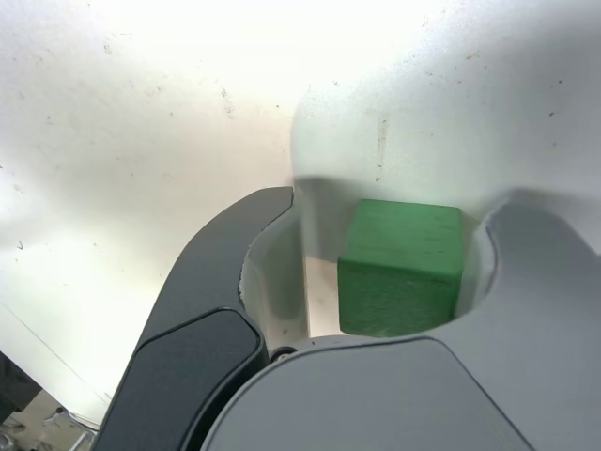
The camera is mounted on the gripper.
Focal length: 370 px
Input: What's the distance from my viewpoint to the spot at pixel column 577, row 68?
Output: 10.5 cm from the camera.
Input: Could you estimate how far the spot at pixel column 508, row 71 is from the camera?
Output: It's roughly 11.1 cm from the lens.
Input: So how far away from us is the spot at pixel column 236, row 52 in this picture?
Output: It's 13.3 cm away.
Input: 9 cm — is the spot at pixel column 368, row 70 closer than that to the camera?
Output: no
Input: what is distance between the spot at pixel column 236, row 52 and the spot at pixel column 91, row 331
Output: I'd say 28.6 cm.
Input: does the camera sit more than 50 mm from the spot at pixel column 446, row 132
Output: yes
